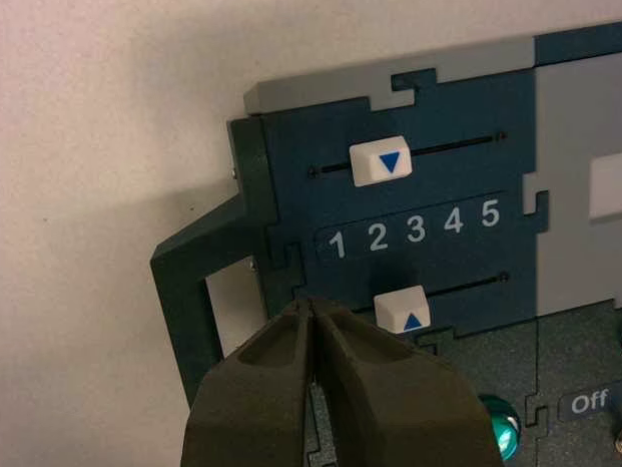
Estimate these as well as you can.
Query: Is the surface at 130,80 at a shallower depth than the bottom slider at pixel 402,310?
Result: no
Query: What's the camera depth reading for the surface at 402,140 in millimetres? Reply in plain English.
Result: Maybe 147 millimeters.
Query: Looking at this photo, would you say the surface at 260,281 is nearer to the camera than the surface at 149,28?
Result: yes
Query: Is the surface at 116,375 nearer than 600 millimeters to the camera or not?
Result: yes
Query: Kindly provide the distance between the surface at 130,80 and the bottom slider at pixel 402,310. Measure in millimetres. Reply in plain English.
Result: Approximately 169 millimeters.
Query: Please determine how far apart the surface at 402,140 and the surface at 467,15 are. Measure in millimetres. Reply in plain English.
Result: My estimate is 134 millimeters.
